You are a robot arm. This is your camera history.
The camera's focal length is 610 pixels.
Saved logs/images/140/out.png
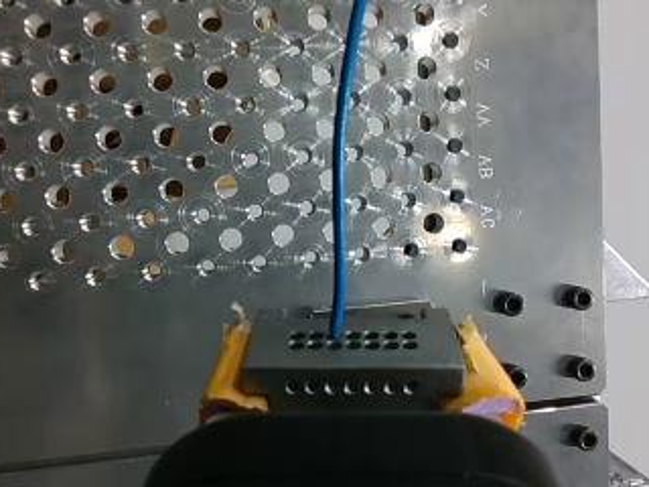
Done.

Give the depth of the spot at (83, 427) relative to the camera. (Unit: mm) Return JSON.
{"value_mm": 233}
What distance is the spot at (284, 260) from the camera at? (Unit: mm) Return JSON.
{"value_mm": 237}
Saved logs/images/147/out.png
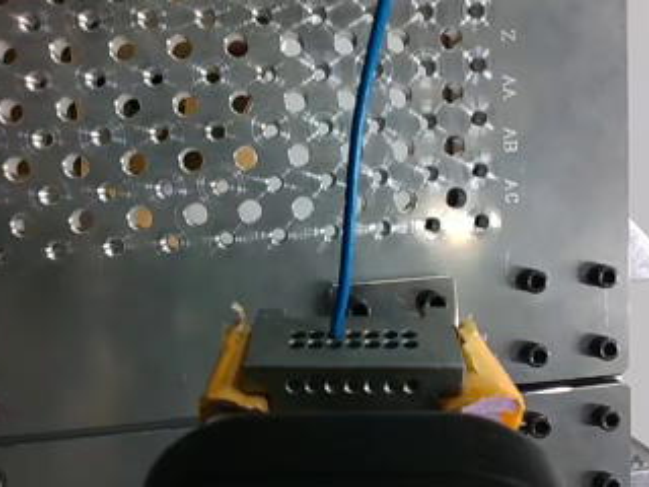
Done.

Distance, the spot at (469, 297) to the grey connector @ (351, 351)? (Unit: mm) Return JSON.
{"value_mm": 136}
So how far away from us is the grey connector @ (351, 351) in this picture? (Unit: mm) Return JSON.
{"value_mm": 117}
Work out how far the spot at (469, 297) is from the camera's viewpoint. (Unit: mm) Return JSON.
{"value_mm": 242}
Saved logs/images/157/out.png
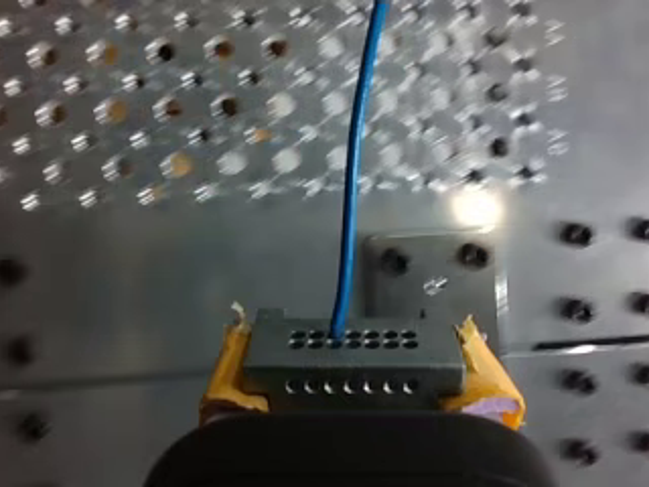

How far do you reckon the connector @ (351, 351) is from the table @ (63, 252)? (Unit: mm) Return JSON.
{"value_mm": 148}
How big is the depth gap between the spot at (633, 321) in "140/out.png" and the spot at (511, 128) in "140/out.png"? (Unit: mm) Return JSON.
{"value_mm": 42}
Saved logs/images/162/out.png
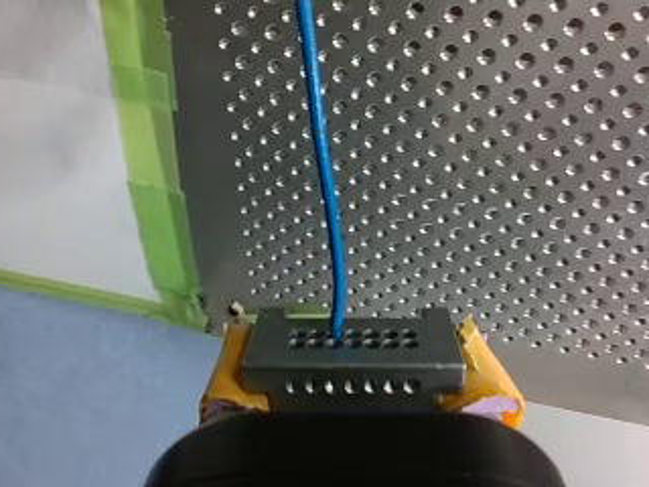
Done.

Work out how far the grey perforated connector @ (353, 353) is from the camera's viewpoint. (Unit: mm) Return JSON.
{"value_mm": 116}
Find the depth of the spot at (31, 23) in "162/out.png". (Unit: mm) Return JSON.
{"value_mm": 397}
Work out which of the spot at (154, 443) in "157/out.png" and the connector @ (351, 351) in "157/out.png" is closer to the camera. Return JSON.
{"value": "connector @ (351, 351) in \"157/out.png\""}
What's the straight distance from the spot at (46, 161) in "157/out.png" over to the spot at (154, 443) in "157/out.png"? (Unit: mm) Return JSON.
{"value_mm": 112}
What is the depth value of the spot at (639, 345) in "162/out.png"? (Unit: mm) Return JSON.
{"value_mm": 424}
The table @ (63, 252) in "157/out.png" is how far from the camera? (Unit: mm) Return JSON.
{"value_mm": 224}
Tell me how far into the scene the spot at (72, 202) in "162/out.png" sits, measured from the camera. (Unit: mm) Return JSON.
{"value_mm": 488}
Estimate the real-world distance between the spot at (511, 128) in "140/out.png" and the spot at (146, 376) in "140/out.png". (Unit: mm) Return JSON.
{"value_mm": 173}
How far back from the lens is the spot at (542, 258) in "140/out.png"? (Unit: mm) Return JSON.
{"value_mm": 249}
